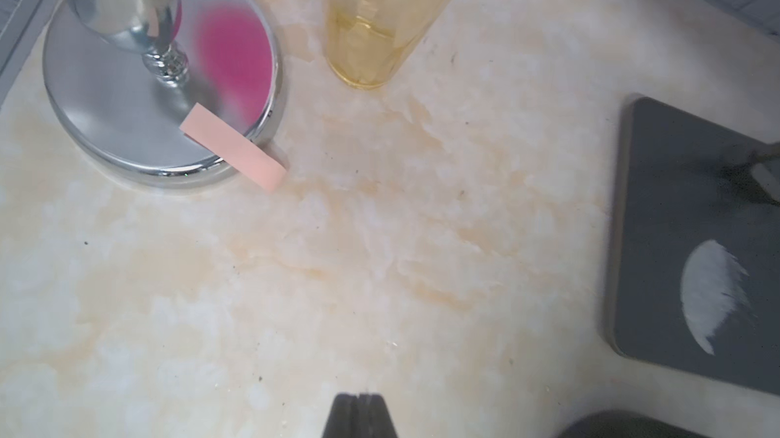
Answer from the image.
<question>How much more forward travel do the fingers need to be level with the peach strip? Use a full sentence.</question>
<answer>The forward offset of the peach strip from the gripper's fingertips along the tool axis is 5.7 inches.</answer>
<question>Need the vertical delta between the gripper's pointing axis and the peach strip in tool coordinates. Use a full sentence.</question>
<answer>In the gripper frame, the vertical correction needed to align with the peach strip is 1.0 inches up.</answer>
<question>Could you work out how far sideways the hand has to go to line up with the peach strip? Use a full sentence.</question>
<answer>Measured left/right from the fingertips, the peach strip sits 2.8 inches to the left.</answer>
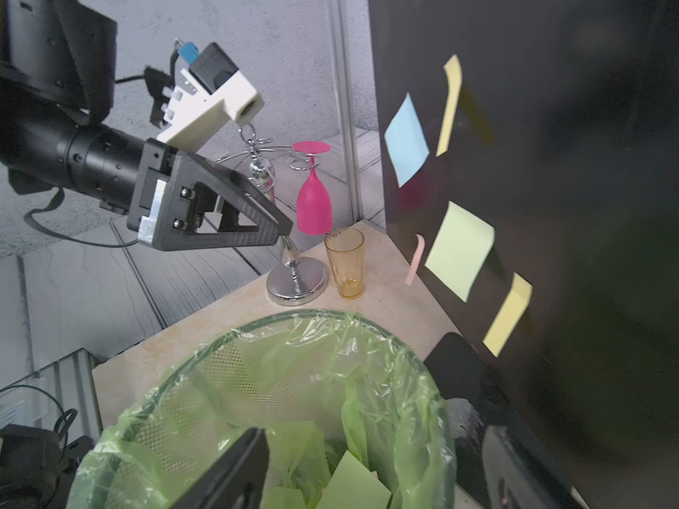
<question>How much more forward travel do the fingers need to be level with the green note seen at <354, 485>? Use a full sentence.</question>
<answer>The forward offset of the green note seen at <354, 485> from the gripper's fingertips along the tool axis is 5.2 inches.</answer>
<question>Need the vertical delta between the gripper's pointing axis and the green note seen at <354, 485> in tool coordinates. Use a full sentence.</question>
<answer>In the gripper frame, the vertical correction needed to align with the green note seen at <354, 485> is 11.0 inches down.</answer>
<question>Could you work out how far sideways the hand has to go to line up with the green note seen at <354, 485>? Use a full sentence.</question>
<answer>Measured left/right from the fingertips, the green note seen at <354, 485> sits 1.2 inches to the left.</answer>
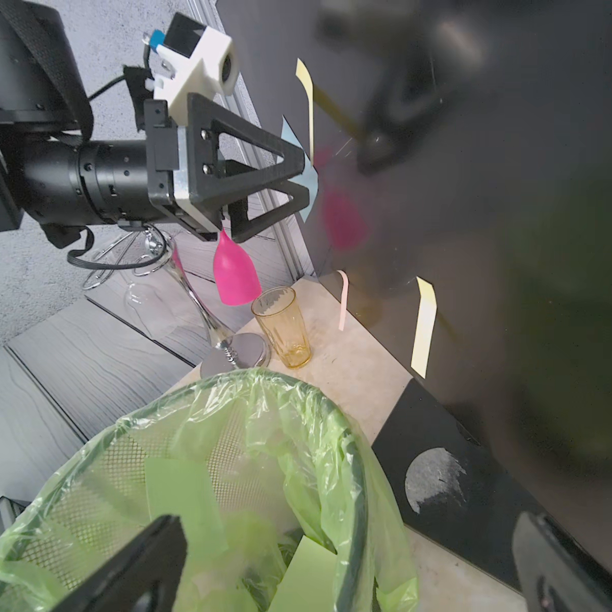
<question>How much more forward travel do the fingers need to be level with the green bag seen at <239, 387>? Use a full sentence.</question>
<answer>The forward offset of the green bag seen at <239, 387> from the gripper's fingertips along the tool axis is 6.5 inches.</answer>
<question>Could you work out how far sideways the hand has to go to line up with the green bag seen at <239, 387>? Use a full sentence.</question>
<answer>Measured left/right from the fingertips, the green bag seen at <239, 387> sits 3.7 inches to the left.</answer>
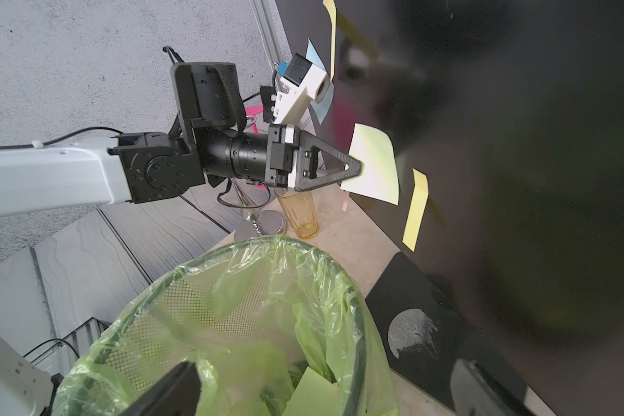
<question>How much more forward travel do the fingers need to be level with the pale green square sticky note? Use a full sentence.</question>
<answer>The forward offset of the pale green square sticky note from the gripper's fingertips along the tool axis is 8.6 inches.</answer>
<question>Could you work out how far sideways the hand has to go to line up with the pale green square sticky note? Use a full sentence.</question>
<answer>Measured left/right from the fingertips, the pale green square sticky note sits 2.1 inches to the right.</answer>
